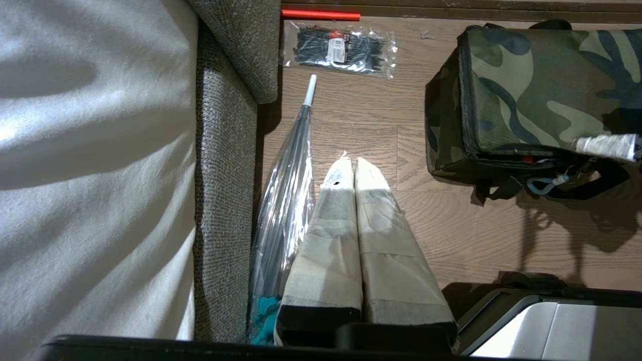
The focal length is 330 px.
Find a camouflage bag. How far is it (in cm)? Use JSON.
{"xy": [533, 88], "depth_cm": 47.0}
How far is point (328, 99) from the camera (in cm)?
66.7
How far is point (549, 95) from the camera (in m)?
0.469
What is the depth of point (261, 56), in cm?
41.3
